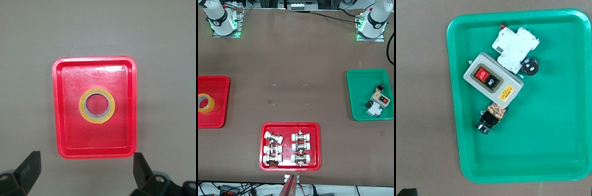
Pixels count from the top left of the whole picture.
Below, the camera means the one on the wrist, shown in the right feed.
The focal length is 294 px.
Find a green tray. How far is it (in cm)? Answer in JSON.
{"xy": [569, 125], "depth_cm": 58.6}
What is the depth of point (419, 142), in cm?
61.1
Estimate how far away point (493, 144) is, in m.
0.603
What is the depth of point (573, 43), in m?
0.553
